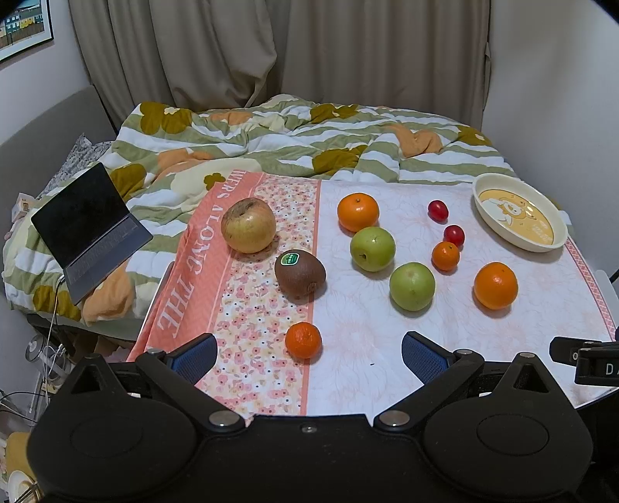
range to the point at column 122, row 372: 82 millimeters.
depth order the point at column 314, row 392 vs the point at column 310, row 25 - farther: The point at column 310, row 25.
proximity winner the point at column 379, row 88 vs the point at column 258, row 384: The point at column 258, row 384.
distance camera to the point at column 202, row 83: 1161 millimeters.
